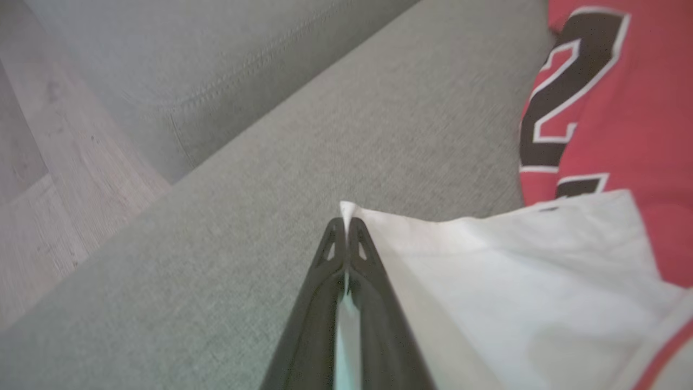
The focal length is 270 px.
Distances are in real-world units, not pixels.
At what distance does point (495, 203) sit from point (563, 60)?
0.251 feet

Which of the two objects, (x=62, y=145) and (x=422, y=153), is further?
(x=62, y=145)

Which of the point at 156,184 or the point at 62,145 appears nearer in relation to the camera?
the point at 156,184

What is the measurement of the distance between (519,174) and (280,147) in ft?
0.480

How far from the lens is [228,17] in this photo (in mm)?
291

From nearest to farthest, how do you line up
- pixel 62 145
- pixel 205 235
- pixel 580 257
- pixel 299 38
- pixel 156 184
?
pixel 580 257 → pixel 205 235 → pixel 299 38 → pixel 156 184 → pixel 62 145

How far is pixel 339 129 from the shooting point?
0.177m

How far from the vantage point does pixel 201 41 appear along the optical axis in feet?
0.921

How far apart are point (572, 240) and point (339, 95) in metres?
0.165

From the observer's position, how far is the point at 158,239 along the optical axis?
159 millimetres

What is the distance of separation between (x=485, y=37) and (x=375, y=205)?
0.172 metres

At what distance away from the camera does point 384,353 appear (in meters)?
0.059

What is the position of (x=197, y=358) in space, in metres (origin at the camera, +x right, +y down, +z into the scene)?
(-0.070, 0.072, 0.121)

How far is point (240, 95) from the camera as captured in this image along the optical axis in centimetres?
28.7

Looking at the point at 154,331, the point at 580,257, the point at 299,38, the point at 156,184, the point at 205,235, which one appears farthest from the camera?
the point at 156,184

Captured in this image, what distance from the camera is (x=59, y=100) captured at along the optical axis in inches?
32.12

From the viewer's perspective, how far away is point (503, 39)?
0.197 m

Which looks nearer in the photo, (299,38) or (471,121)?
(471,121)

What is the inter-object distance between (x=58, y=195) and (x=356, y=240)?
94.0 centimetres

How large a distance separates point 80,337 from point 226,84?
0.813ft

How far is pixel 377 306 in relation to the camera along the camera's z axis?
68mm

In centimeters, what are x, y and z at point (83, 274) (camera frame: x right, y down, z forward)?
(-16.7, 4.4, 15.9)

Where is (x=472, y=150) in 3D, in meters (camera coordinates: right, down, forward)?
(0.073, -0.032, 0.152)
